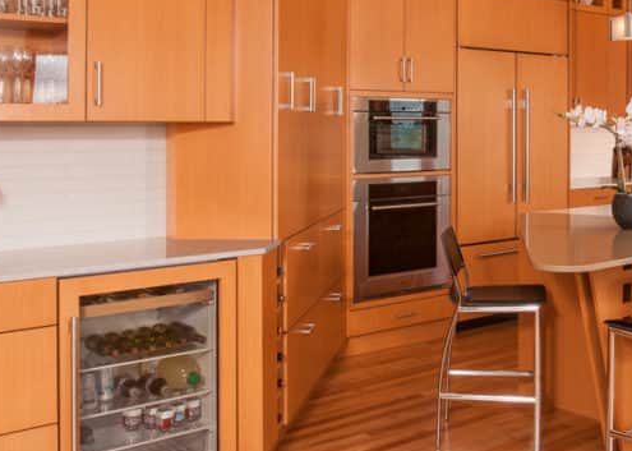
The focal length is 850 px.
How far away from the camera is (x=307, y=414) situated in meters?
4.05

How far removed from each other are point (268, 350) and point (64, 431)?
0.77m

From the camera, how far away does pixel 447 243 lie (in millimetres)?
3609

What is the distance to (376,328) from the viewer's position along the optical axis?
5.14 m

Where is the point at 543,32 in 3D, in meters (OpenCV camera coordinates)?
(1.58, -1.35, 5.76)

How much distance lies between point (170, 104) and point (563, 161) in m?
3.54

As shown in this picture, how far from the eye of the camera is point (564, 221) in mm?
3825

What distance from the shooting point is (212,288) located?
3089 mm

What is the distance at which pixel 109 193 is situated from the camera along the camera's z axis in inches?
137

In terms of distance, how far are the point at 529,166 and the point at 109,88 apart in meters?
3.42

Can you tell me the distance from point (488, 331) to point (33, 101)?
3.46m

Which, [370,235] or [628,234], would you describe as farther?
[370,235]

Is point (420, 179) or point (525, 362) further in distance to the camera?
point (420, 179)

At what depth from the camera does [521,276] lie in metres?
4.18

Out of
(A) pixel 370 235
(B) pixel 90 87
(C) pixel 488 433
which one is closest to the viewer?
(B) pixel 90 87

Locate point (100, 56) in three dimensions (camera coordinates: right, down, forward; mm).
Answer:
(-739, -589, 3063)

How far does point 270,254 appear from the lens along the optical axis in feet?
10.8

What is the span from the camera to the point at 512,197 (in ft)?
18.6

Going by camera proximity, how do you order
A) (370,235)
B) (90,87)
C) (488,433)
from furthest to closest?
(370,235) → (488,433) → (90,87)

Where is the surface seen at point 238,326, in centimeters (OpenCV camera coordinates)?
(-27, 36, 315)

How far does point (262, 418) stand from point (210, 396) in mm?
214

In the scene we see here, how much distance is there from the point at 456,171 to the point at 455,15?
997 mm

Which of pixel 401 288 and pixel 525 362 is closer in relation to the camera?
pixel 525 362
